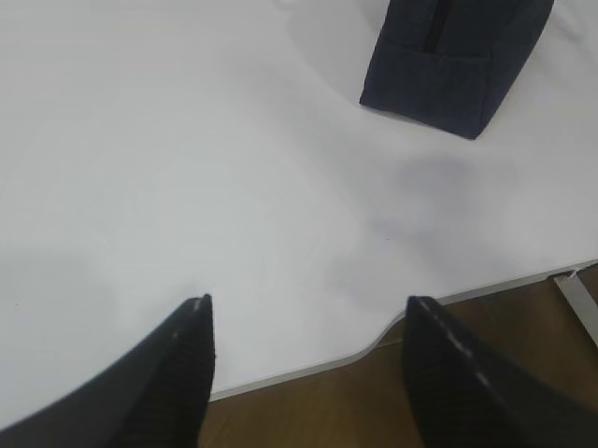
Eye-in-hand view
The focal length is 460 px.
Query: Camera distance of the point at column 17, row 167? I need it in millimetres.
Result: 464 mm
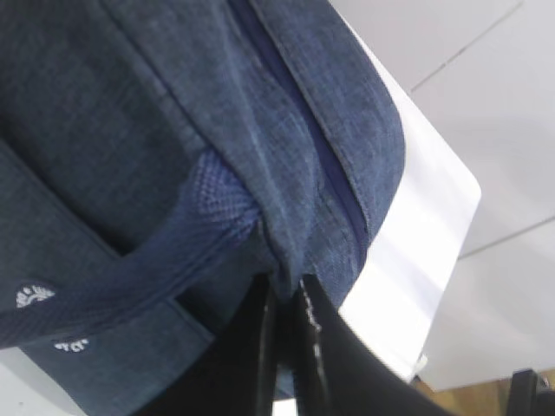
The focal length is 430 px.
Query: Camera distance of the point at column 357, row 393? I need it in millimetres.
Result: 71 mm
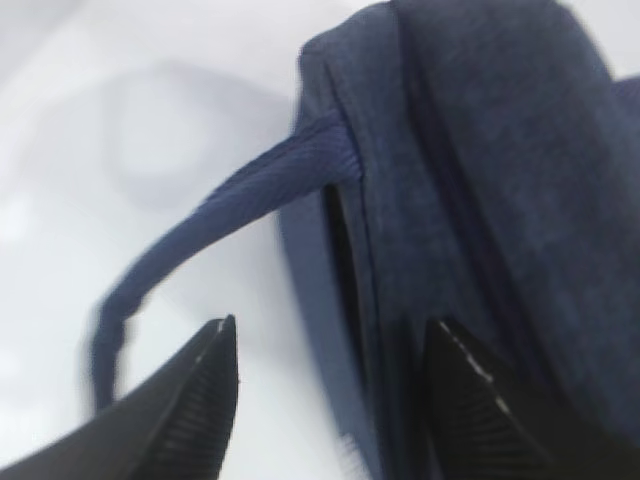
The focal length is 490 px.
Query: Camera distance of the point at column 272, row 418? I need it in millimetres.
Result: 292 mm
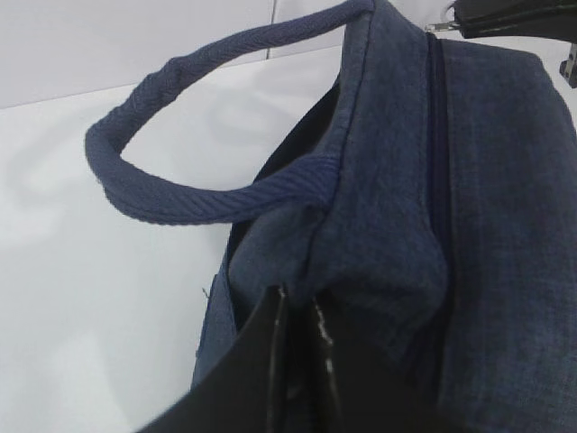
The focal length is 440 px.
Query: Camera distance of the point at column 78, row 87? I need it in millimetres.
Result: 432 mm
